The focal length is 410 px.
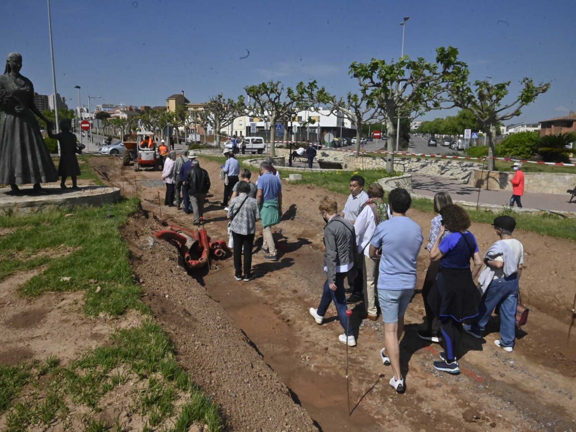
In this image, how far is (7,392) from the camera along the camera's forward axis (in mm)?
3032

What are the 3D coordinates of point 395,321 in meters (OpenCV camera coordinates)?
(1.08, 1.06, 4.08)

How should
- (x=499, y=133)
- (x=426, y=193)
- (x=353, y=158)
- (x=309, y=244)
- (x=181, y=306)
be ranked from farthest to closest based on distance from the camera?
(x=499, y=133), (x=353, y=158), (x=426, y=193), (x=309, y=244), (x=181, y=306)

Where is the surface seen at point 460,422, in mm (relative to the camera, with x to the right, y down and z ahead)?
(1611, 1927, 3804)

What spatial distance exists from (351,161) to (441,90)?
831 centimetres

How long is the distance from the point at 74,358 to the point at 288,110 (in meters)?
32.9

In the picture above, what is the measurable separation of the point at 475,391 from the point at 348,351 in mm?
1423

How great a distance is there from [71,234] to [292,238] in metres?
4.97

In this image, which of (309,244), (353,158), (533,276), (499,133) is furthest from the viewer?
(499,133)

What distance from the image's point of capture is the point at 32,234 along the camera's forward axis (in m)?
6.48

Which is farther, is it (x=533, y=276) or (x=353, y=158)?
(x=353, y=158)

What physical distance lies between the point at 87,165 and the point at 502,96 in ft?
71.0

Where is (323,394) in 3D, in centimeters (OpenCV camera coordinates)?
(36, 183, 419)

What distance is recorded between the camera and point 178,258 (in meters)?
7.29

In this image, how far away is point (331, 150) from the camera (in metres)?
30.5

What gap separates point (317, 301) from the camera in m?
6.34

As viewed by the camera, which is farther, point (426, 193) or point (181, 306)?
point (426, 193)

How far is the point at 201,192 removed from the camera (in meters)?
10.3

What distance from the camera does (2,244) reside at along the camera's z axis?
6017 mm

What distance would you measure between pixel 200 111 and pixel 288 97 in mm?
34167

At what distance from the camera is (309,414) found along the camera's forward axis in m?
3.90

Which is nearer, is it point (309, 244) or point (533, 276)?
point (533, 276)

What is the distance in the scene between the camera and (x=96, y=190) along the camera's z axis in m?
9.28
